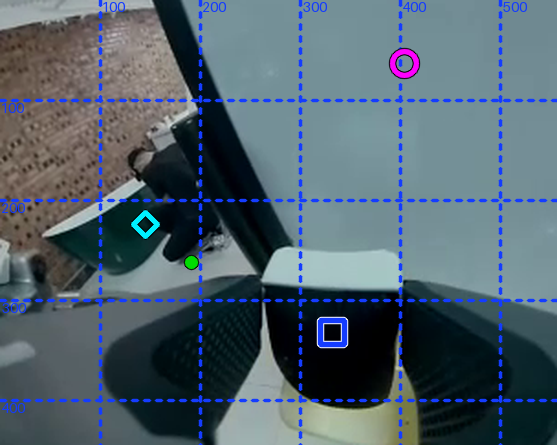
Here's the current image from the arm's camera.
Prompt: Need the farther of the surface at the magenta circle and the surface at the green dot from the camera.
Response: The surface at the green dot.

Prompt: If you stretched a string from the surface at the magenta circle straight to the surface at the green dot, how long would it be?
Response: Roughly 2300 millimetres.

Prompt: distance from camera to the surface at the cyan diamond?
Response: Roughly 2546 millimetres.

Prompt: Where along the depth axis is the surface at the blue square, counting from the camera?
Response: Roughly 93 millimetres.

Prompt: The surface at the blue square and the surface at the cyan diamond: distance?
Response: Roughly 2746 millimetres.

